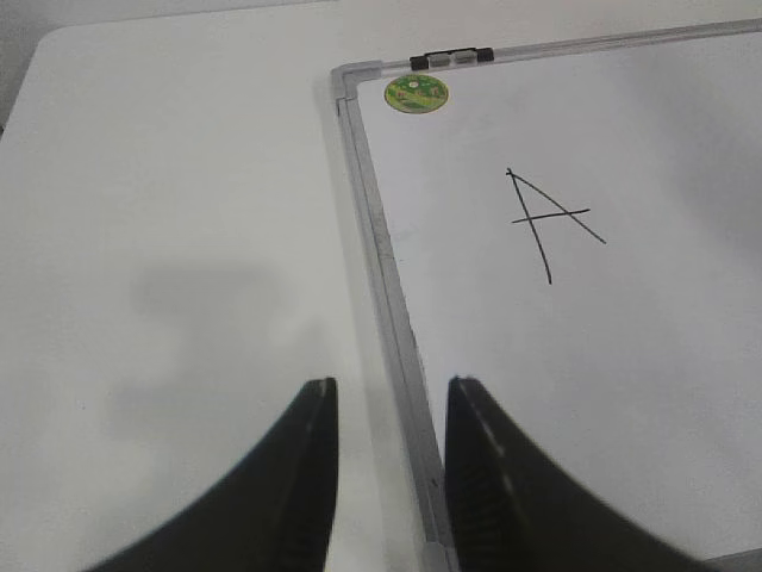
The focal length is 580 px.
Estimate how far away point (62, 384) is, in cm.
35.5
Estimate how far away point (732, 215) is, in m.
0.431
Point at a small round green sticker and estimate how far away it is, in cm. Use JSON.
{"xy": [411, 94], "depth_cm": 51.8}
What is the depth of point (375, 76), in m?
0.532
